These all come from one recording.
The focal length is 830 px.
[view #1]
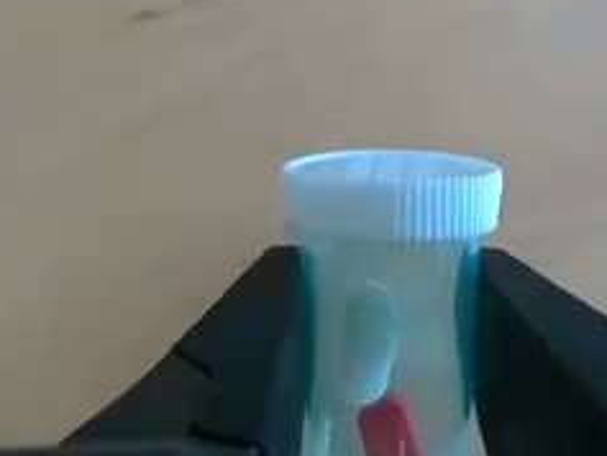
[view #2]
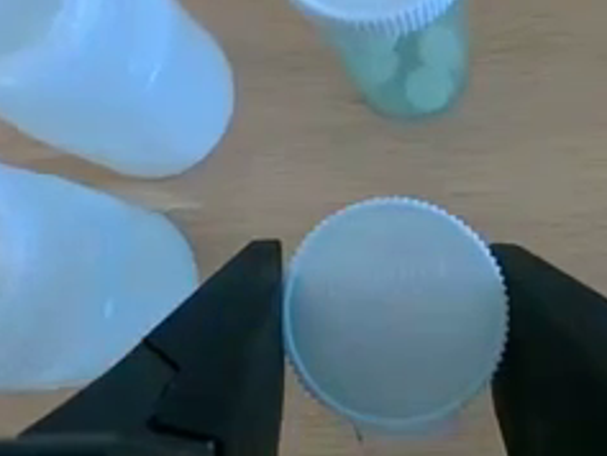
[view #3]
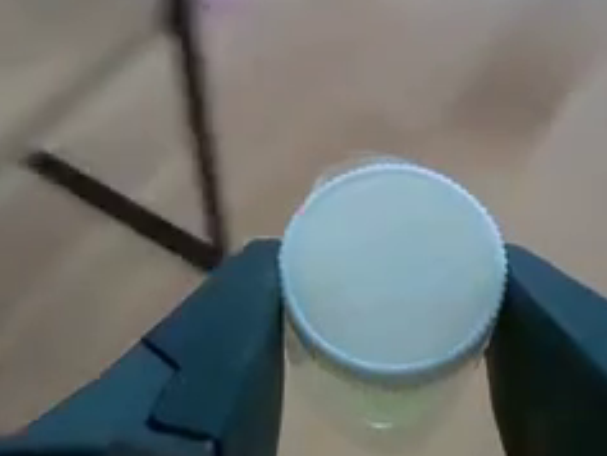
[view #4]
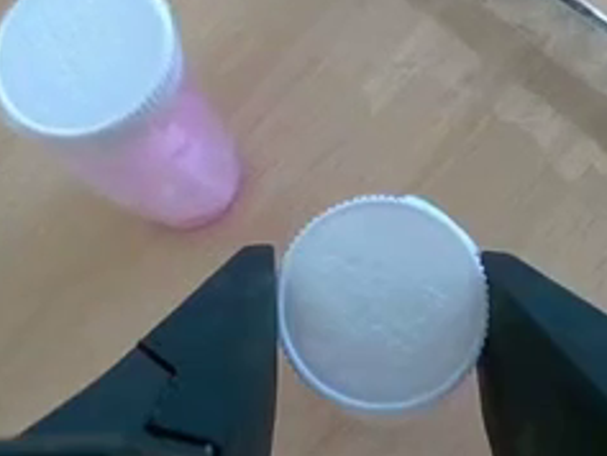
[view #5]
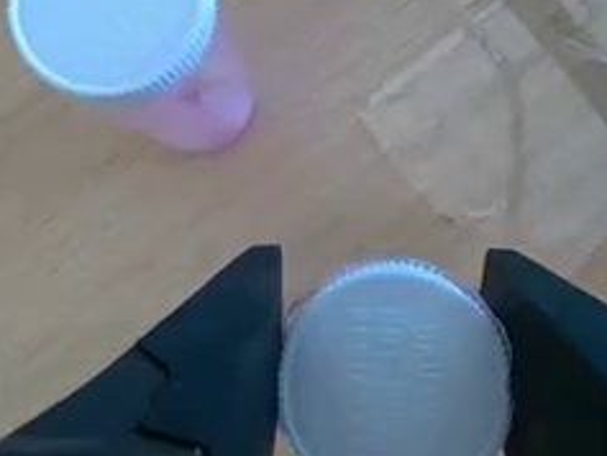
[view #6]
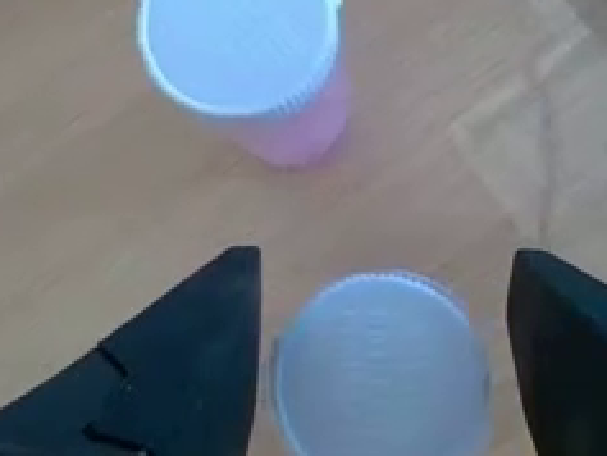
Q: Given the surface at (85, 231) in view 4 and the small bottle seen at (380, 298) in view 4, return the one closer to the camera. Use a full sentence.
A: Comparing the surface at (85, 231) in view 4 and the small bottle seen at (380, 298) in view 4, the smaller distance from the camera belongs to the small bottle seen at (380, 298) in view 4.
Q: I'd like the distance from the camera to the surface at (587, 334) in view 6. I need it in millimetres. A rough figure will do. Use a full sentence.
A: The depth at the surface at (587, 334) in view 6 is 81 millimeters.
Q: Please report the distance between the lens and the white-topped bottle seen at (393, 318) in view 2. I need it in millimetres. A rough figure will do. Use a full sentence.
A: The distance from the camera to the white-topped bottle seen at (393, 318) in view 2 is 97 millimeters.
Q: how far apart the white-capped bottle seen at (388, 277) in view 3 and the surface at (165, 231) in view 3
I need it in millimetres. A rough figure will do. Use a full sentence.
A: The estimated distance from the surface at (165, 231) in view 3 to the white-capped bottle seen at (388, 277) in view 3 is 277 millimeters.
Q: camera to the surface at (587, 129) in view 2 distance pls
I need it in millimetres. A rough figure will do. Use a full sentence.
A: Looking through the camera, the surface at (587, 129) in view 2 is about 153 millimeters away.
